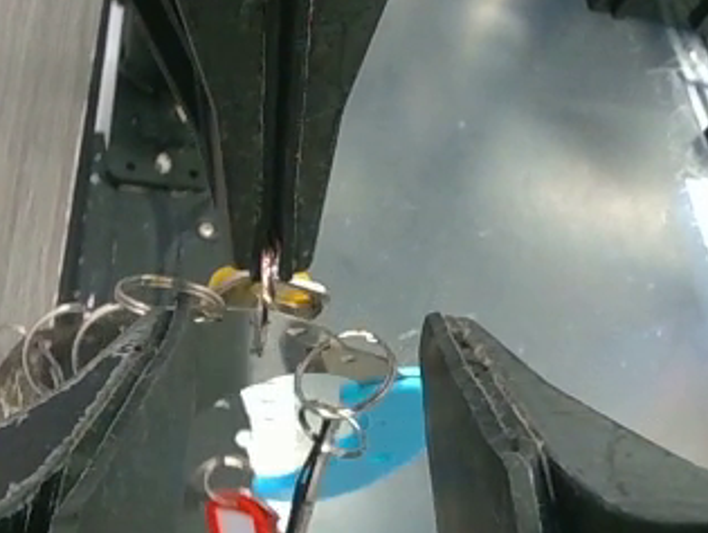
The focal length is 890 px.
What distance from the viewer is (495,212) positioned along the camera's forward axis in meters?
0.635

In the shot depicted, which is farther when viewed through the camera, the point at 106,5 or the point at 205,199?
the point at 106,5

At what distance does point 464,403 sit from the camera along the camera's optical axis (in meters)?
0.102

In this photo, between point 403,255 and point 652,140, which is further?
point 652,140

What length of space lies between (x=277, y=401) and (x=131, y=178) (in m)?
0.169

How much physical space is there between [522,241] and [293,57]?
1.658ft

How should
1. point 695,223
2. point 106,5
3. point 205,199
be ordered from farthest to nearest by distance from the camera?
1. point 695,223
2. point 106,5
3. point 205,199

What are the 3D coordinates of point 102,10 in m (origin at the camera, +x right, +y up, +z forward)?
(-0.183, 0.186, 0.626)

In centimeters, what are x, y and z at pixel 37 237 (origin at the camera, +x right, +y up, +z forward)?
(-18.8, 1.8, 51.6)

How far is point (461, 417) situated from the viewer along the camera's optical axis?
0.104m

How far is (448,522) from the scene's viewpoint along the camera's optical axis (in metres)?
0.117

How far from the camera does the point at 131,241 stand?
533mm

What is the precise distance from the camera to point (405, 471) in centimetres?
51.1

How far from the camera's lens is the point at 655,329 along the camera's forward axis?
0.623m

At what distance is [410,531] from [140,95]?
326 mm

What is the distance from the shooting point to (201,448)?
0.478m

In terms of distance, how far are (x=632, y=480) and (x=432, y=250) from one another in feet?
1.722

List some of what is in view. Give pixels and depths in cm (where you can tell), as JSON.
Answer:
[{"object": "keyring", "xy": [41, 347]}, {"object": "yellow key", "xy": [234, 282], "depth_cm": 17.1}, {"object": "shiny metal sheet", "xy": [578, 192], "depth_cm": 67.2}]
